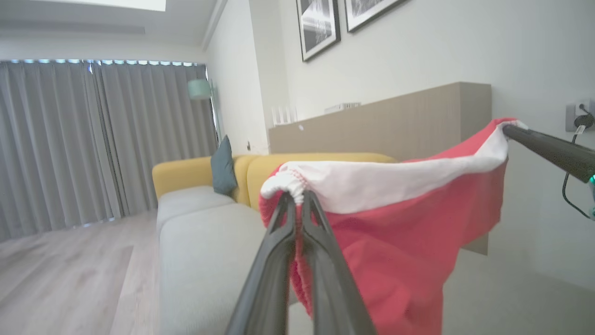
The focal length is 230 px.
Depth comparison of the spot at (200,56) and the spot at (65,25): the farther is the spot at (200,56).
Comparing how far the spot at (45,220) and the spot at (372,88) are from the camera, the nearer is the spot at (372,88).
The direct distance between the spot at (45,220) and the spot at (70,108) works out to 1.45 metres.
The segment joining the spot at (65,25) and the spot at (372,88) has a length of 3.65 metres.
The distance between the lens and the spot at (95,86) is 2.86 metres.
